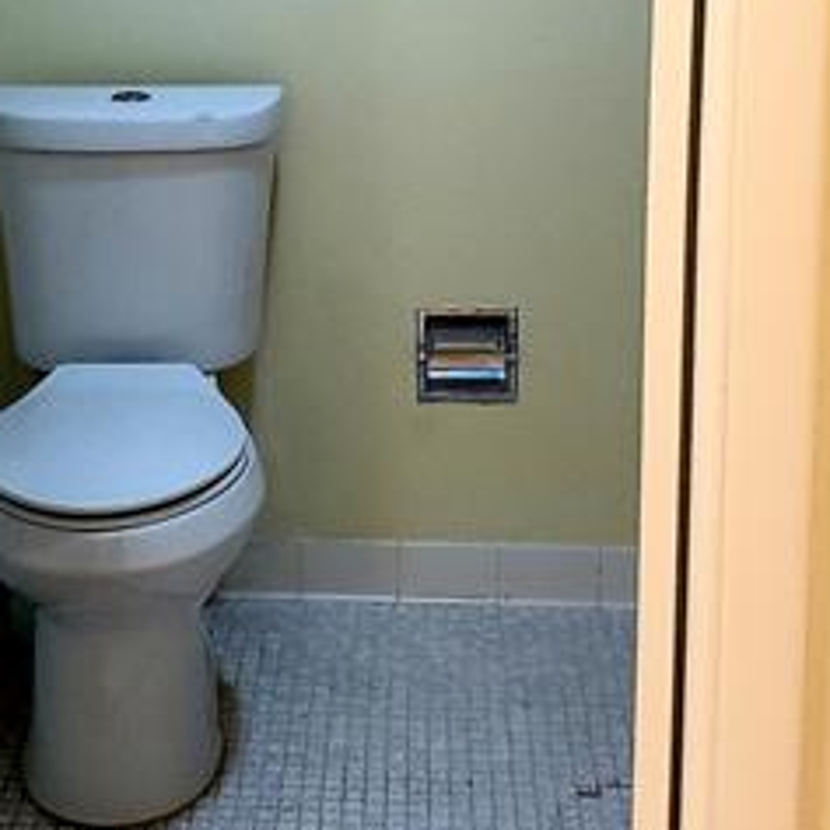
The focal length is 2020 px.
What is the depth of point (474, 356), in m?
3.091
